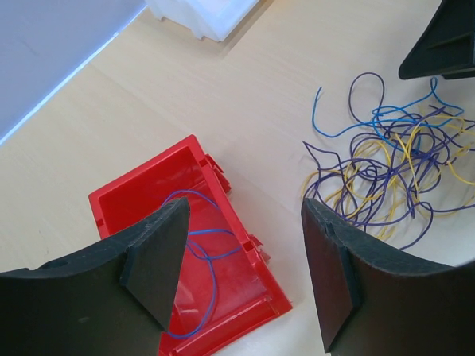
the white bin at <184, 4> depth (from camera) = 39.5 centimetres
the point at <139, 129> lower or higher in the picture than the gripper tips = higher
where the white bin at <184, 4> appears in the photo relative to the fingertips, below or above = above
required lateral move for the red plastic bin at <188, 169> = left
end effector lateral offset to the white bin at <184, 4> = left: 8.5 centimetres
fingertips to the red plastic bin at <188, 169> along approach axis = 12.5 centimetres
